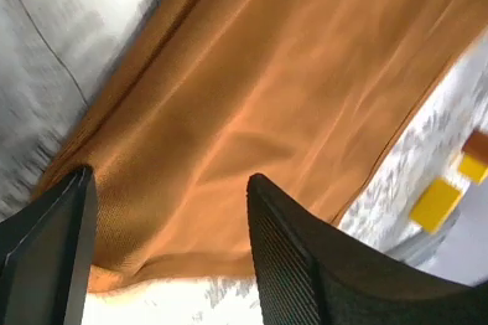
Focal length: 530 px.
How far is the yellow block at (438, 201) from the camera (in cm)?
50.9
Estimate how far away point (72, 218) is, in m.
0.12
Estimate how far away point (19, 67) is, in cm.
11.9
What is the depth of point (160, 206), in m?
0.18
